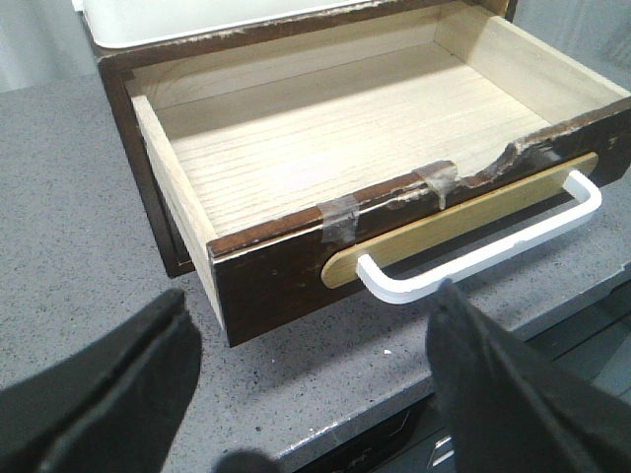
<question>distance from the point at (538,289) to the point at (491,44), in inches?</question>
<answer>8.7in</answer>
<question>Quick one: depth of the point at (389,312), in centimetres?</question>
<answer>40.6cm</answer>
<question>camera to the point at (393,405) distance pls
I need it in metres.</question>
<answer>0.361m</answer>
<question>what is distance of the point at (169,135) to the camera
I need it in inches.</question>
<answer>14.6in</answer>
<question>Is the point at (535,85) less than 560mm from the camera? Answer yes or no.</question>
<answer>Yes</answer>
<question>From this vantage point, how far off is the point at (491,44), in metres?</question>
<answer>0.436m</answer>
